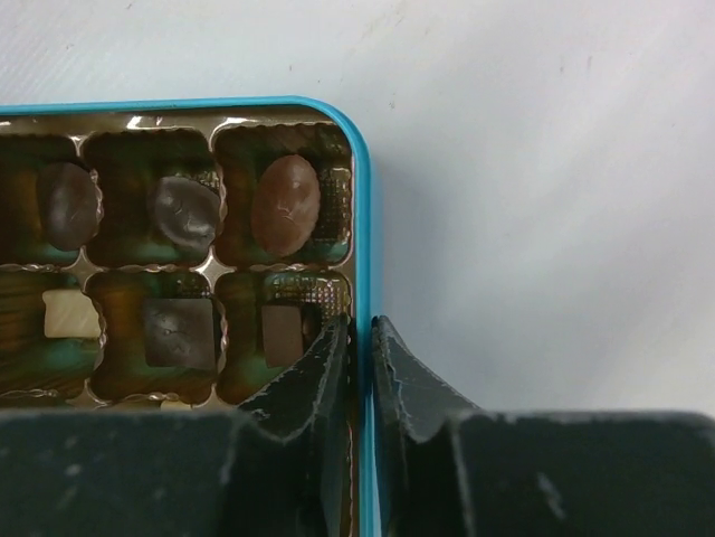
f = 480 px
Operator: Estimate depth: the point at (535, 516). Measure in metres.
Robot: Approximately 0.030 m.
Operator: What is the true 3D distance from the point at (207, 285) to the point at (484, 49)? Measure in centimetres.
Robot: Approximately 14.1 cm.
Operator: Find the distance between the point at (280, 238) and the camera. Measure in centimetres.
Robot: Approximately 16.4 cm.
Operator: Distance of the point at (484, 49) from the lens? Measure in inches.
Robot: Approximately 7.6 in.
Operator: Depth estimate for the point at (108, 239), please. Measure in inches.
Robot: Approximately 6.6 in.
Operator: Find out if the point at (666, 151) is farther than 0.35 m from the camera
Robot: Nope.
